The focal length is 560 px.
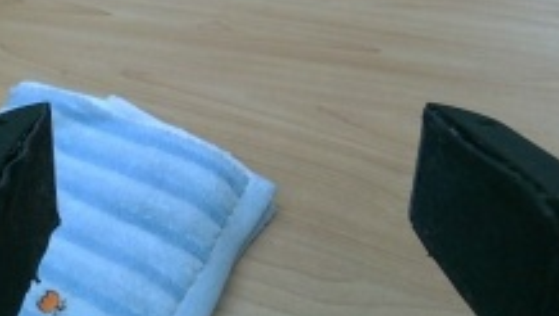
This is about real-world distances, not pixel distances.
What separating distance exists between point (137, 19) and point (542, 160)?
315 mm

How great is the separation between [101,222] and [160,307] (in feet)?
0.15

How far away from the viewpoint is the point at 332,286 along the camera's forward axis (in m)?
0.24

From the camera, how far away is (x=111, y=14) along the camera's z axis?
35.7cm

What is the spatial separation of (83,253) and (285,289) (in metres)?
0.08

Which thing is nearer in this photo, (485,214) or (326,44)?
(485,214)

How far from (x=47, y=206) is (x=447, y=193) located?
64mm

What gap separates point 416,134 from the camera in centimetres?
29.4

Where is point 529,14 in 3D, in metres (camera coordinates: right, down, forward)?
(0.151, -0.089, 0.364)

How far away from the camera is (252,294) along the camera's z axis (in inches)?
9.16

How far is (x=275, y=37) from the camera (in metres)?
0.34

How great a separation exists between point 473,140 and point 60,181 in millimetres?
202

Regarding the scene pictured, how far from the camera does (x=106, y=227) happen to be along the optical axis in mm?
228

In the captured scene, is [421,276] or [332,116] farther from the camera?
[332,116]

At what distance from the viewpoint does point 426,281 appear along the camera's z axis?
0.24 m

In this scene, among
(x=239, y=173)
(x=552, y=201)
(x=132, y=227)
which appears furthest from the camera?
(x=239, y=173)

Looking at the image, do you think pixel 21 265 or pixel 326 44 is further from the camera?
pixel 326 44

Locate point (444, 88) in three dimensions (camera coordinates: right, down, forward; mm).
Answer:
(87, -38, 316)

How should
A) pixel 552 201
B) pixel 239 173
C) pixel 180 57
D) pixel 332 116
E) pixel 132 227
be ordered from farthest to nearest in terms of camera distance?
pixel 180 57
pixel 332 116
pixel 239 173
pixel 132 227
pixel 552 201

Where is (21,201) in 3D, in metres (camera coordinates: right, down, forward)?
(-0.037, 0.007, 0.077)

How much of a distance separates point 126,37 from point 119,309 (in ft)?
0.64

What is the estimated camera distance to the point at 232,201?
240 millimetres

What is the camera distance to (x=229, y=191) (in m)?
0.24
